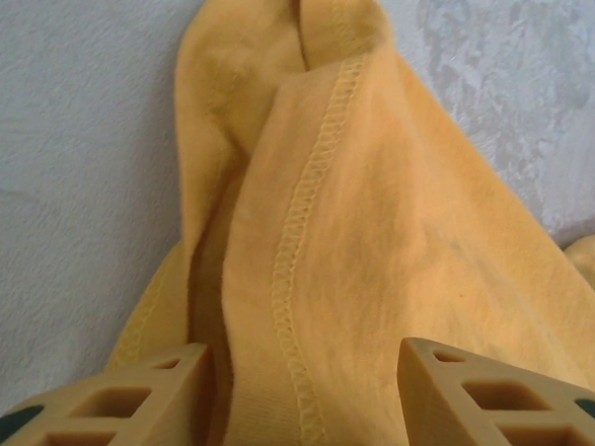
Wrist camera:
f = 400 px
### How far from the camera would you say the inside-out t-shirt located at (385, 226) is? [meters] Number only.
0.119

